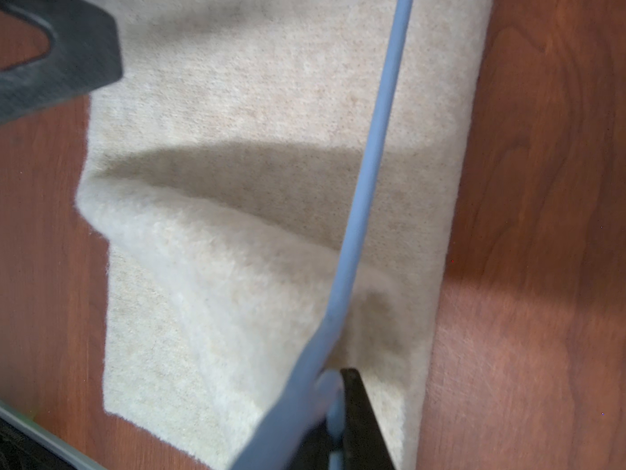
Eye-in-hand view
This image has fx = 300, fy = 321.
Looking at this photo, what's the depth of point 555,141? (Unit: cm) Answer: 12.7 cm, roughly.
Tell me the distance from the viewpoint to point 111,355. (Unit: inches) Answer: Somewhere near 10.9 in.
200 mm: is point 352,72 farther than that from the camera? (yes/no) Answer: no
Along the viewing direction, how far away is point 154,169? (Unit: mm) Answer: It's 173 mm away.
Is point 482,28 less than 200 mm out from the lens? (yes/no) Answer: yes
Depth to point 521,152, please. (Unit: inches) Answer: About 5.3 in from the camera.
